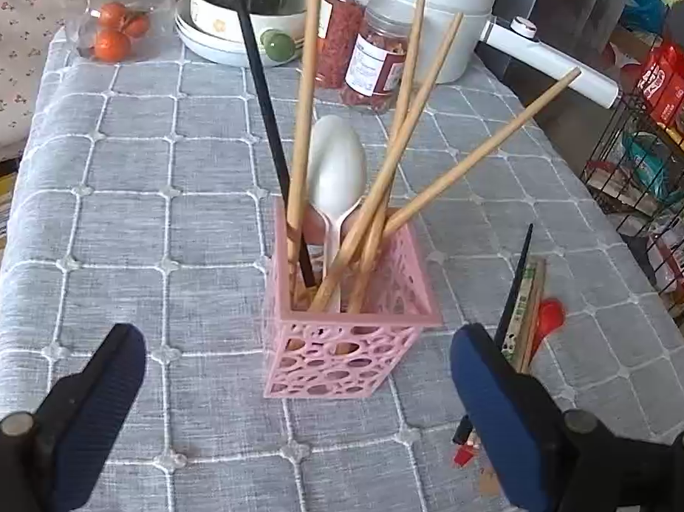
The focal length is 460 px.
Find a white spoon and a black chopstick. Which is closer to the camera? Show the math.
White spoon: at (334, 151), depth ≈ 22.3 cm
Black chopstick: at (306, 261), depth ≈ 24.8 cm
Comparison: 22.3 < 24.8
Closer to the camera: white spoon
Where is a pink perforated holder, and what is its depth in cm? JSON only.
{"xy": [306, 367], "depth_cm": 22.6}
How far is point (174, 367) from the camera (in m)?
0.256
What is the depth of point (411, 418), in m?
0.256
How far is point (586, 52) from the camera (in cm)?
100.6
